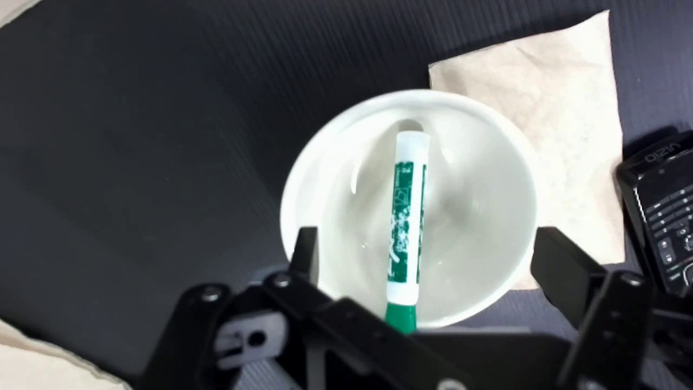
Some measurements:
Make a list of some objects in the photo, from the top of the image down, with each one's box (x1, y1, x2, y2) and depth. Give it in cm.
- brown paper napkin: [429, 11, 624, 264]; 22.4 cm
- white bowl: [280, 90, 538, 328]; 23.0 cm
- green and white marker: [385, 131, 430, 334]; 20.2 cm
- black remote control: [616, 131, 693, 294]; 23.4 cm

